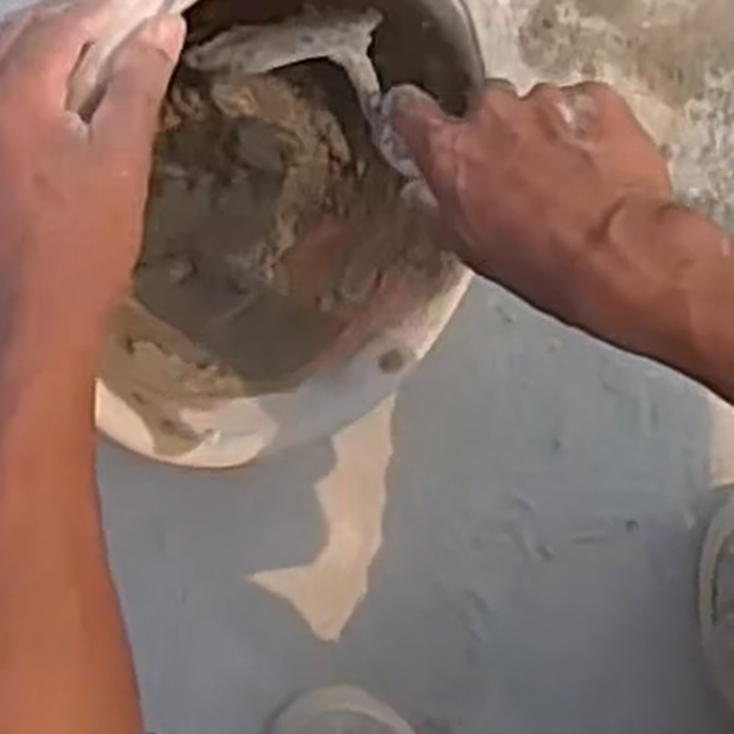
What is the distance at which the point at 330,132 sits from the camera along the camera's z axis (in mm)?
695

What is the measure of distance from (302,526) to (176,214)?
0.660 feet

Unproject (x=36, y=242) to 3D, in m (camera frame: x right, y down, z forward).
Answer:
(-0.119, -0.047, 0.458)

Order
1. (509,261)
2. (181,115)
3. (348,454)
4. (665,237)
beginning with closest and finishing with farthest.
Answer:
(665,237)
(509,261)
(181,115)
(348,454)

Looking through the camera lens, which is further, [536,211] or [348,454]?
[348,454]

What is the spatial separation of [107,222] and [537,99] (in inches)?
6.67

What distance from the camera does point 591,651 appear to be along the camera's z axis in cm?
76.1

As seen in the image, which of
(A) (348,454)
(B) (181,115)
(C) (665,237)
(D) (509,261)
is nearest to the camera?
(C) (665,237)

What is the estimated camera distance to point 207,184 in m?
0.687

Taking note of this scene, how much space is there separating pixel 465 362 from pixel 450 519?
9.6 cm

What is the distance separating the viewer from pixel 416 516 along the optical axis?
2.494 feet

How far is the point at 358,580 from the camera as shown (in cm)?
76.0

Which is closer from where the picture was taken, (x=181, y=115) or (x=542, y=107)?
(x=542, y=107)

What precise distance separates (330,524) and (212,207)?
204 mm

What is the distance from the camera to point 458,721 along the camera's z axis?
0.758 metres

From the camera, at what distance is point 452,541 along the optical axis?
76.2 cm

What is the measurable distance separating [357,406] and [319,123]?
16.8cm

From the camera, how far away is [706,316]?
0.384 meters

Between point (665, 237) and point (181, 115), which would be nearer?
point (665, 237)

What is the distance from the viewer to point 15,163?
1.518 ft

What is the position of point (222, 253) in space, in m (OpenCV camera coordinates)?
(-0.081, -0.065, 0.703)

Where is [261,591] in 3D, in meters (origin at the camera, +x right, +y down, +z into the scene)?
(-0.059, 0.129, 0.754)

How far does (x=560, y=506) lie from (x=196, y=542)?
0.218 metres
